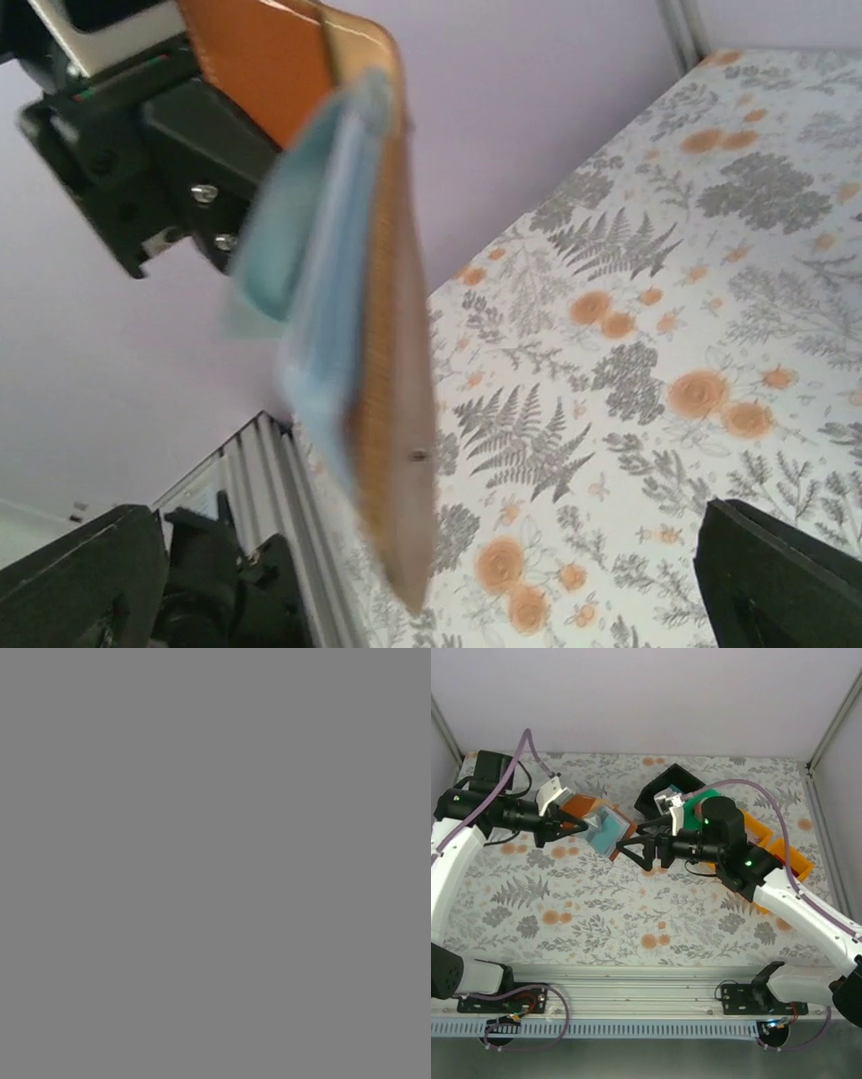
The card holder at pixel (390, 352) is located 35mm from the end effector's fingertips.
